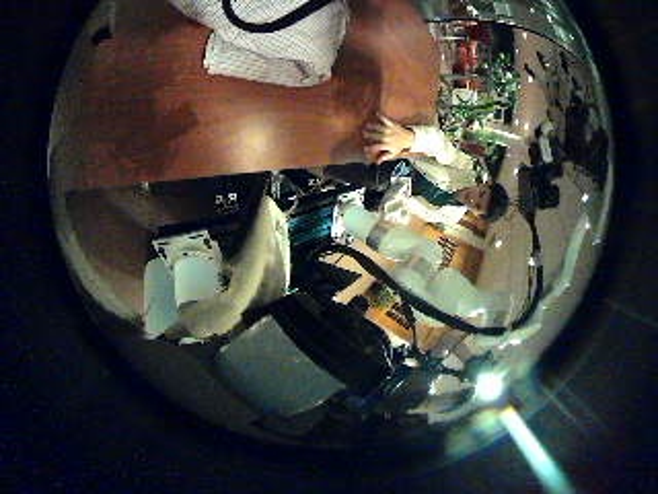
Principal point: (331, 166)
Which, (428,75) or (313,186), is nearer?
(313,186)

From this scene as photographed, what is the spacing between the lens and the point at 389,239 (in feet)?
1.189

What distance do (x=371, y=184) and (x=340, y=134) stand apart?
0.602m

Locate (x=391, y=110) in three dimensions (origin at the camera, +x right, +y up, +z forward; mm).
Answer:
(179, 167, 428)

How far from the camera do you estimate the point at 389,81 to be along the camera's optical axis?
0.386 meters

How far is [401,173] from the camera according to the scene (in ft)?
3.093

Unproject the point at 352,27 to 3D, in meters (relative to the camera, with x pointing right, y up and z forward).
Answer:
(0.045, 0.297, 0.259)

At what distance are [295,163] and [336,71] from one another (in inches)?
7.67

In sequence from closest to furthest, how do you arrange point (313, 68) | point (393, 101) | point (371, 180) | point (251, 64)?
point (251, 64), point (313, 68), point (393, 101), point (371, 180)

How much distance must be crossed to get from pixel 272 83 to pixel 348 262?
2.685 meters

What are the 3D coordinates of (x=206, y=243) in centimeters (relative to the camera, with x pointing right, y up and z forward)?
(-25.1, -15.5, 23.7)

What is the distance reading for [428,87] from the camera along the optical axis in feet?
1.896

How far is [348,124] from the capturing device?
13.20 inches

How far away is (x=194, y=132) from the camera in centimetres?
15.9

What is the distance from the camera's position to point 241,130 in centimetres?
20.2

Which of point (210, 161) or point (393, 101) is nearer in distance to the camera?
point (210, 161)

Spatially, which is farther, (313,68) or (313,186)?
(313,186)

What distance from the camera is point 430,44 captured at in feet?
1.684

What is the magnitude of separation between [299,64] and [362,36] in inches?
7.92

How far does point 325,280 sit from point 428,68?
88.9 cm

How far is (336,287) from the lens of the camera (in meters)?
0.341

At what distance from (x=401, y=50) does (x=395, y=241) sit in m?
0.558

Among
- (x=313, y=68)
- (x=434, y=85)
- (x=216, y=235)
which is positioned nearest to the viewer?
(x=313, y=68)
